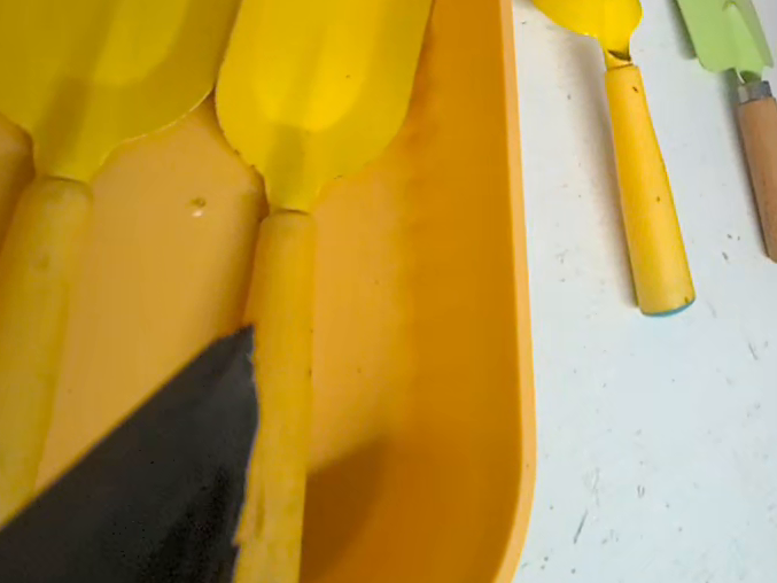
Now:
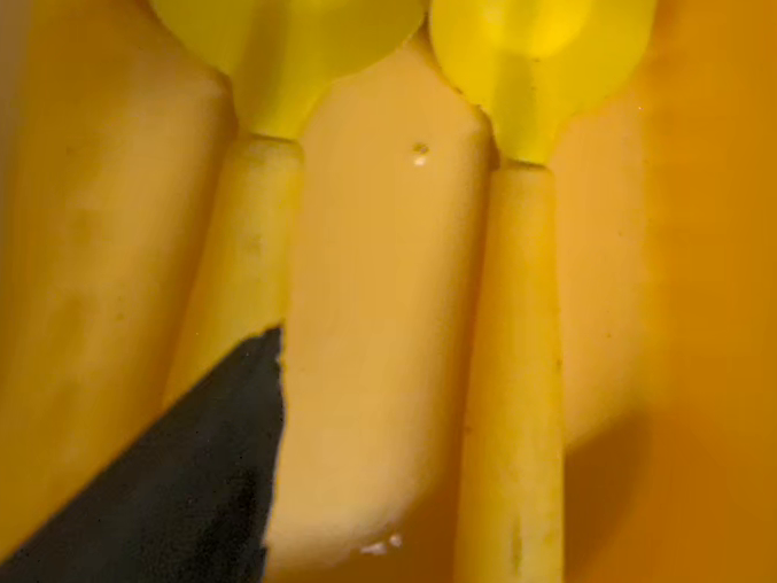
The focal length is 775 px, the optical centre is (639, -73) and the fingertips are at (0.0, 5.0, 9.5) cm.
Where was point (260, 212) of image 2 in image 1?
[53, 236]
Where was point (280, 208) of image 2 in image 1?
[70, 237]
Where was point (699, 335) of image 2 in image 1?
[432, 364]
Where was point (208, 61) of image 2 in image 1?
[13, 119]
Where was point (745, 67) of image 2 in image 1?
[474, 126]
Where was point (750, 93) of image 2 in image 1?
[477, 145]
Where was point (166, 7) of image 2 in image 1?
out of view
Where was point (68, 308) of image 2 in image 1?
out of view
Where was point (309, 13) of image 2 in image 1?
[109, 84]
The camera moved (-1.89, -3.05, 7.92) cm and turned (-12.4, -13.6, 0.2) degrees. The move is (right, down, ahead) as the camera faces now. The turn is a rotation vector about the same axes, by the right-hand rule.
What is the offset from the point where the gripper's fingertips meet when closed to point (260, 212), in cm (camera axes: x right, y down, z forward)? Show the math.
In image 1: (53, 236)
Lens distortion: small
With the camera's turn undone = (53, 236) rotated by (12.4, 13.6, -0.2) degrees = (325, 29)
Parallax in y = 29 - 212 = -183 px
Pixels from centre = 29 - (-73) = 102 px
Depth = (focal length * move down - pixels from centre * move ahead) / parallax = (775 * (-3.05) - 102 * 7.92) / (-183) = (-2363.75 - 807.84) / (-183) = -3171.59 / (-183) = 17.3 cm
Right of the camera ≈ -8.5 cm
Down from the camera ≈ 6.0 cm
Offset = (right, down, depth) - fingertips = (-8.5, 6.0, 17.3) - (0.0, 5.0, 9.5) = (-8.5, 1.0, 7.8) cm
If I closed now, would that point be between the fingertips? no
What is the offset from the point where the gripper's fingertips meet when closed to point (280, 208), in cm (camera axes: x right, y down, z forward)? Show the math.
In image 1: (70, 237)
Lens distortion: small
With the camera's turn undone = (70, 237) rotated by (12.4, 13.6, -0.2) degrees = (337, 31)
Parallax in y = 31 - 208 = -177 px
Pixels from centre = 31 - (-73) = 104 px
Depth = (focal length * move down - pixels from centre * move ahead) / parallax = (775 * (-3.05) - 104 * 7.92) / (-177) = (-2363.75 - 823.68) / (-177) = -3187.43 / (-177) = 18.0 cm
Right of the camera ≈ -8.4 cm
Down from the camera ≈ 6.1 cm
Offset = (right, down, depth) - fingertips = (-8.4, 6.1, 18.0) - (0.0, 5.0, 9.5) = (-8.4, 1.1, 8.5) cm
If I closed now, would that point be between the fingertips? no
